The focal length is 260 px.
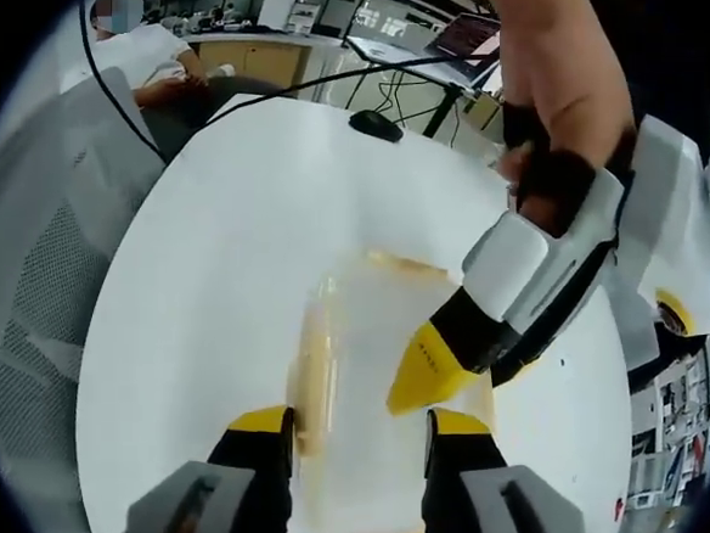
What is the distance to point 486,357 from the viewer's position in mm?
76

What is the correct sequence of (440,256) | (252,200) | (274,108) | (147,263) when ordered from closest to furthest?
(147,263)
(252,200)
(440,256)
(274,108)

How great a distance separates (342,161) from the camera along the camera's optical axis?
1.136 ft

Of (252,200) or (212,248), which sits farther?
(252,200)

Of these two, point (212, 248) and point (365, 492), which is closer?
point (365, 492)

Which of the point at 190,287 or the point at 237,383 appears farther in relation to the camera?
the point at 190,287

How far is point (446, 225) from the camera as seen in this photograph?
0.34 m

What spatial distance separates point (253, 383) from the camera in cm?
16.2

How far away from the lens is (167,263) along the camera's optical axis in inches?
7.28

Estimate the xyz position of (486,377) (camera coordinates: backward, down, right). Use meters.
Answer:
(-0.144, 0.074, 0.089)

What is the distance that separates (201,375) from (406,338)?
0.18 metres

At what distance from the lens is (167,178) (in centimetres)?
23.3

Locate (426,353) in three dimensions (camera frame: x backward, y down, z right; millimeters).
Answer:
(-91, 33, 27)

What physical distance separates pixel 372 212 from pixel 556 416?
1.258 feet

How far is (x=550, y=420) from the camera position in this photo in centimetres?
22.1

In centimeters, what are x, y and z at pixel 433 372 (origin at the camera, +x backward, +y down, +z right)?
(-8.6, 3.9, 2.9)

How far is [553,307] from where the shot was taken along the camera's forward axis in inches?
4.40

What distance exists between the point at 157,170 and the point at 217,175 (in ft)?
0.29

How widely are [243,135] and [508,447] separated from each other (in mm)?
526

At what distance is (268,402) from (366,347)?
9.3 cm

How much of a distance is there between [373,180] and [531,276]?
30.6 centimetres

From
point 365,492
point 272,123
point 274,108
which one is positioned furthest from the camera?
point 274,108

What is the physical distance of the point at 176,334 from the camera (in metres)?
0.16
